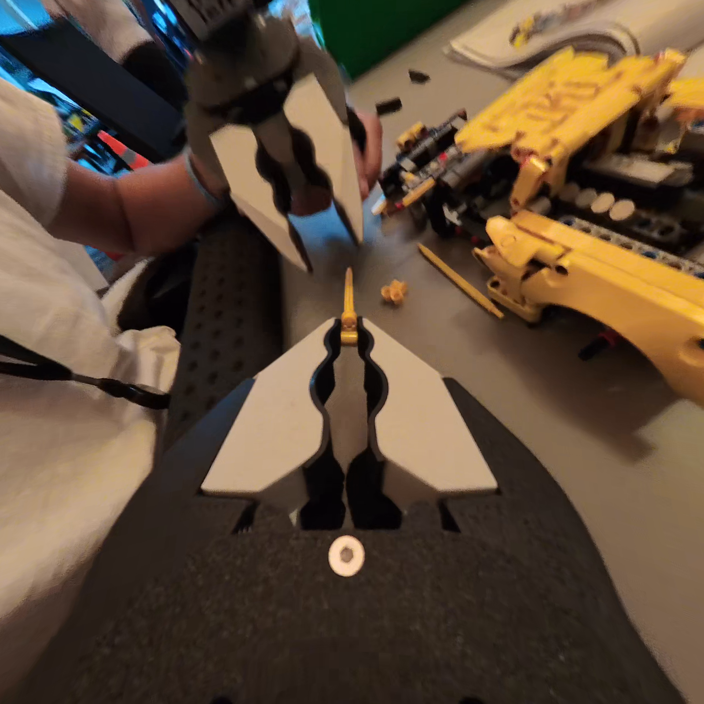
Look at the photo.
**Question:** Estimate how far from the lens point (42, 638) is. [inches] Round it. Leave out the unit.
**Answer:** 7

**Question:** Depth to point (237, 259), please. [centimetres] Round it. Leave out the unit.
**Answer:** 29

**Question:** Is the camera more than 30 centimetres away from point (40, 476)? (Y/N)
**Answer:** N.

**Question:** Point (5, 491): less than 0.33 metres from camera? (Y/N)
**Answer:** Y.

